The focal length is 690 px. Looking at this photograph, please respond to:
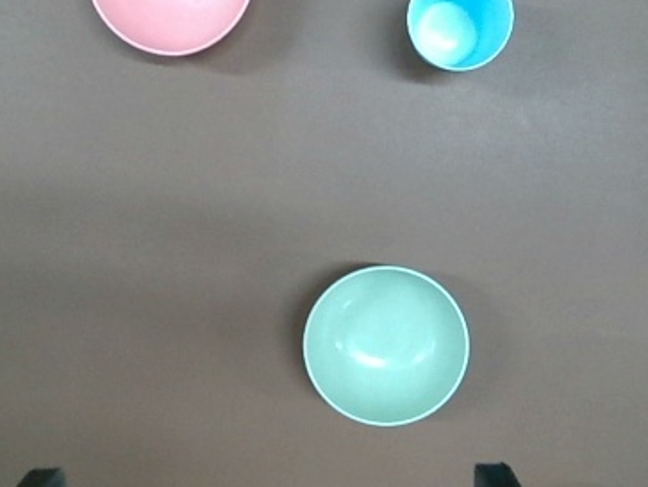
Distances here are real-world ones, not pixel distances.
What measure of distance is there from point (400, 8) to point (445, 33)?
43 millimetres

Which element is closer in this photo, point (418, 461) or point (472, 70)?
point (472, 70)

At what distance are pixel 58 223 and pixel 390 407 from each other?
33.6 cm

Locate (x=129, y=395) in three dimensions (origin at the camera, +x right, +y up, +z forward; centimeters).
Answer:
(-18.0, -14.0, 63.9)

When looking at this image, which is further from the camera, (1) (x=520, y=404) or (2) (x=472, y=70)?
(1) (x=520, y=404)

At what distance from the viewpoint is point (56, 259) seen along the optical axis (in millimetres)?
624

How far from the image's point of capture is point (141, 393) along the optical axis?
63.9 centimetres

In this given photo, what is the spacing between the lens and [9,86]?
60.2cm

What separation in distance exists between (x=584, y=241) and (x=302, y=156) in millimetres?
255

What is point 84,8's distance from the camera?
0.589 m

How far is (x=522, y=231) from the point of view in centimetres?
60.0

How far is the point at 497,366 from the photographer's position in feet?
2.034

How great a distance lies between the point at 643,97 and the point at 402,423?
341mm

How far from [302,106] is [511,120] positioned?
0.586 ft

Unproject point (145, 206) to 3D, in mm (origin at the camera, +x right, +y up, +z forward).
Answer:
(-159, 34, 613)

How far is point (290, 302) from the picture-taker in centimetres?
62.0

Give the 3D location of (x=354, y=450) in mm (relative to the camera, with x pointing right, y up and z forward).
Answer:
(28, -189, 638)

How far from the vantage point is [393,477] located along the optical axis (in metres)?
0.640

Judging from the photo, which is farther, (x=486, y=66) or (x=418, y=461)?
(x=418, y=461)

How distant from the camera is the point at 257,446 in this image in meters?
0.642

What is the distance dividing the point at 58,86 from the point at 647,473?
2.063 ft
